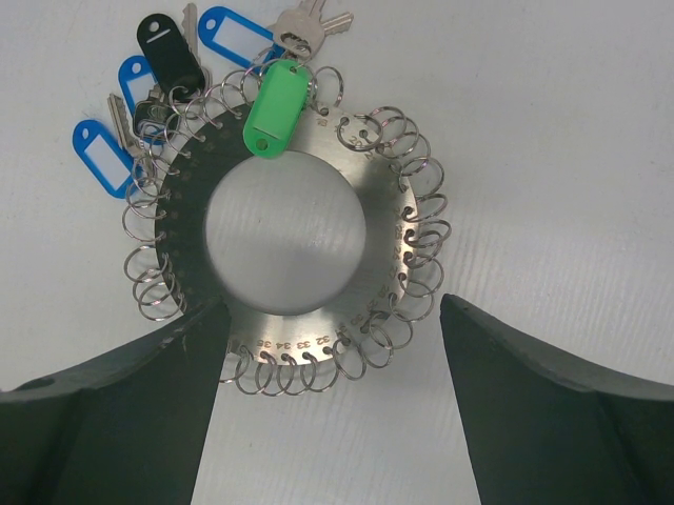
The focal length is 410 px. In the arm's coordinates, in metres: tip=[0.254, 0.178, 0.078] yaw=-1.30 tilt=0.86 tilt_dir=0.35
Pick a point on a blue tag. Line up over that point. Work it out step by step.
Blue tag: at (233, 36)
Spot straight below the gripper: (347, 288)
Gap right in the picture ≈ -0.059 m
Gap up in the picture ≈ 0.132 m
Picture right, in the arm's axes = (cos(yaw), sin(yaw)) = (cos(-1.30), sin(-1.30)) = (0.267, -0.964)
Picture up, in the arm's axes = (-sin(yaw), cos(yaw)) = (0.964, 0.267)
Move = gap right × picture right + gap up × picture up = -0.059 × (0.267, -0.964) + 0.132 × (0.964, 0.267) = (0.111, 0.092) m
Goal = tip + move = (0.254, 0.178) + (0.111, 0.092) = (0.365, 0.270) m
Distance to move = √(0.111² + 0.092²) = 0.144 m
Lined up already (within 0.02 m)? 0.144 ≥ 0.02, so no
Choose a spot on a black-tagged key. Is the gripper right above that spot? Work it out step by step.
Black-tagged key: at (176, 68)
Spot straight below the gripper: (347, 288)
Gap right in the picture ≈ -0.088 m
Gap up in the picture ≈ 0.115 m
Picture right, in the arm's axes = (cos(yaw), sin(yaw)) = (cos(-1.30), sin(-1.30)) = (0.267, -0.964)
Picture up, in the arm's axes = (-sin(yaw), cos(yaw)) = (0.964, 0.267)
Move = gap right × picture right + gap up × picture up = -0.088 × (0.267, -0.964) + 0.115 × (0.964, 0.267) = (0.087, 0.116) m
Goal = tip + move = (0.254, 0.178) + (0.087, 0.116) = (0.341, 0.294) m
Distance to move = √(0.087² + 0.116²) = 0.145 m
Lined up (within 0.02 m)? 0.145 ≥ 0.02, so no
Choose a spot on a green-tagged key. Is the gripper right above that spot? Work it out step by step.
Green-tagged key: at (281, 99)
Spot straight below the gripper: (347, 288)
Gap right in the picture ≈ -0.030 m
Gap up in the picture ≈ 0.093 m
Picture right, in the arm's axes = (cos(yaw), sin(yaw)) = (cos(-1.30), sin(-1.30)) = (0.267, -0.964)
Picture up, in the arm's axes = (-sin(yaw), cos(yaw)) = (0.964, 0.267)
Move = gap right × picture right + gap up × picture up = -0.030 × (0.267, -0.964) + 0.093 × (0.964, 0.267) = (0.082, 0.054) m
Goal = tip + move = (0.254, 0.178) + (0.082, 0.054) = (0.336, 0.232) m
Distance to move = √(0.082² + 0.054²) = 0.098 m
Lined up (within 0.02 m)? 0.098 ≥ 0.02, so no
